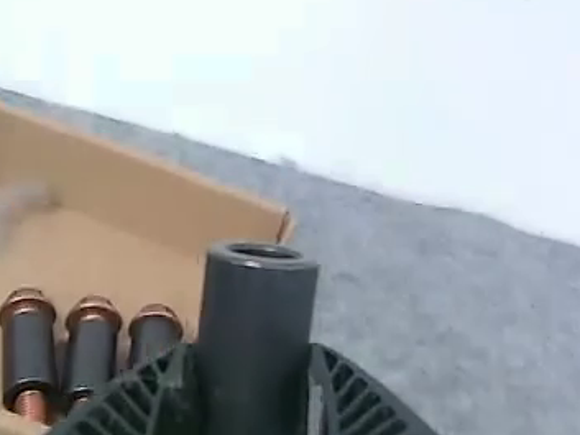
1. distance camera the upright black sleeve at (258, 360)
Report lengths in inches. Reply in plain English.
4.7 in or so.
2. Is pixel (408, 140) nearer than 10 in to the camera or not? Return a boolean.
false
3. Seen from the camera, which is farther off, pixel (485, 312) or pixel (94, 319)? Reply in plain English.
That's pixel (485, 312).
